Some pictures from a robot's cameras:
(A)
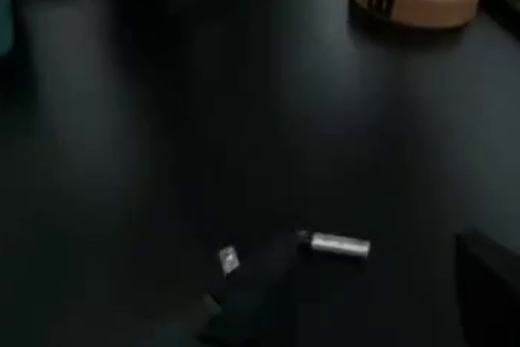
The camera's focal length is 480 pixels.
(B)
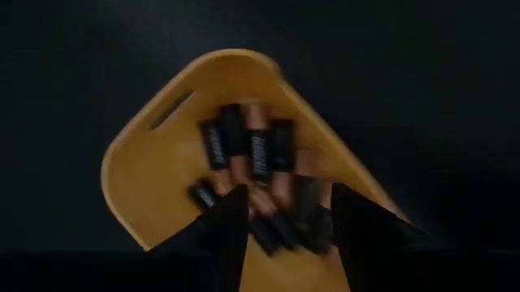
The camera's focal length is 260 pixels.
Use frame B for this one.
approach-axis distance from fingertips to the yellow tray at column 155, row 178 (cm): 3.9
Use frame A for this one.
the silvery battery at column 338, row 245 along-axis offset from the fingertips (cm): 14.4
